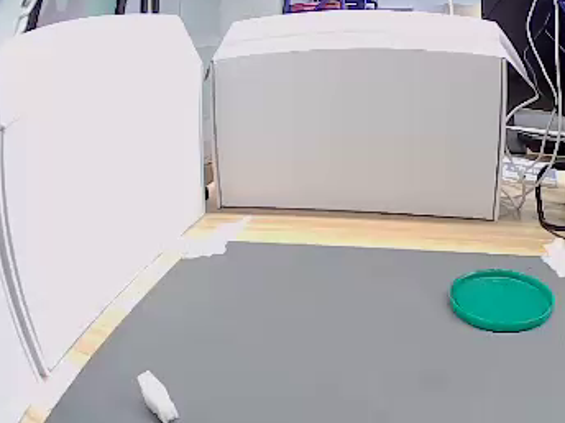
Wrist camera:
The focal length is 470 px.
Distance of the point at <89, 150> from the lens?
34.1cm.
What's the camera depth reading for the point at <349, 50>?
47.3cm.
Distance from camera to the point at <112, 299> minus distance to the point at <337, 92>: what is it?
-10.9cm.
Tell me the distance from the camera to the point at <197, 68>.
51.4cm.
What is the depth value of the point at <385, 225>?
49.7cm.
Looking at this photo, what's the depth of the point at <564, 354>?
25.0cm.
